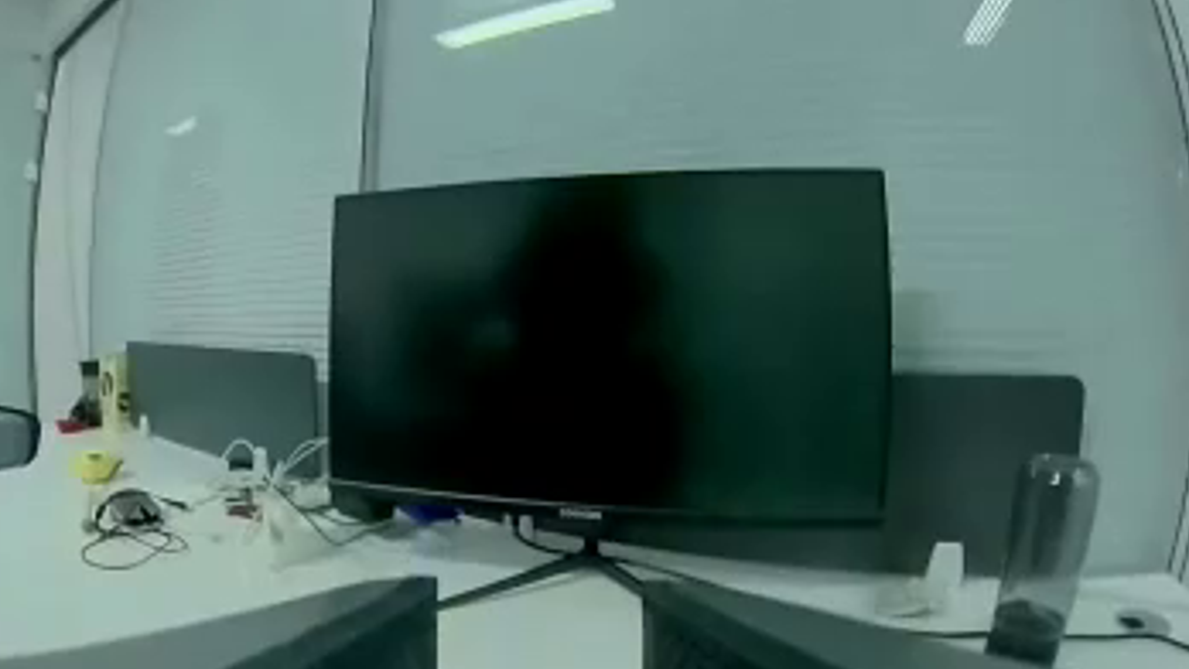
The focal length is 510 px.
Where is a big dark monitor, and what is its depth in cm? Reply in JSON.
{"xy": [599, 343], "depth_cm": 51.0}
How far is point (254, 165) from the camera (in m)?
1.023
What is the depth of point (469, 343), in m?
0.545
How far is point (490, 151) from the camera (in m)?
0.771
